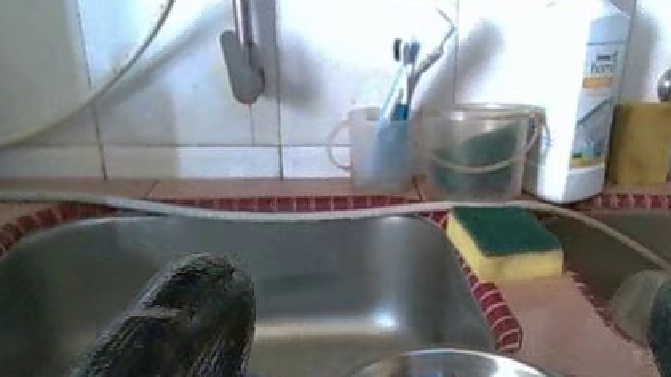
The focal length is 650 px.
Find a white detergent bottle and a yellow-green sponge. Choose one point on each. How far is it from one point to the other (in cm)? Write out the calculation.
White detergent bottle: at (582, 34), depth ≈ 58.9 cm
Yellow-green sponge: at (504, 243), depth ≈ 50.6 cm
Difference across the image ≈ 21.0 cm
Depth difference = 58.9 - 50.6 = 8.3 cm
Straight-line distance = √(difference across the image² + depth difference²) = √(21.0² + 8.3²) = 22.6 cm
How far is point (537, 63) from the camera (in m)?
0.637
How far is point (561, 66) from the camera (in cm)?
61.1
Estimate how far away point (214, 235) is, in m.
0.626
